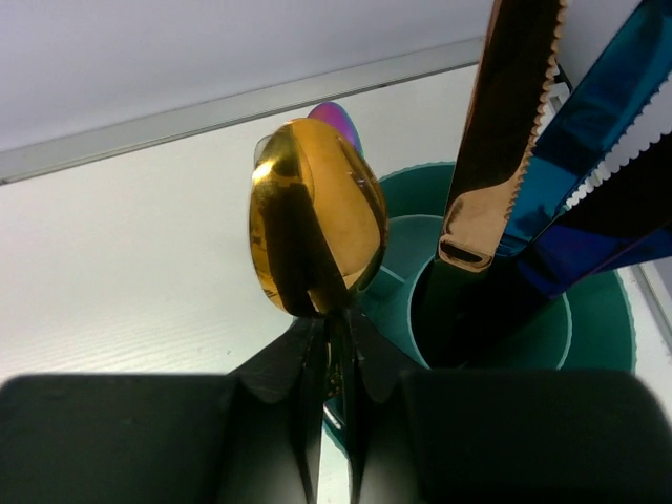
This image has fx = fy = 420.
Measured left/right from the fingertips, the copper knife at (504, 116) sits 4.0 cm right.
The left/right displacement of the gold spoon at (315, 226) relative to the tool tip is 0.4 cm left.
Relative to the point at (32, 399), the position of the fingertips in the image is higher.
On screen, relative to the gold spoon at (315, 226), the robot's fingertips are lower.
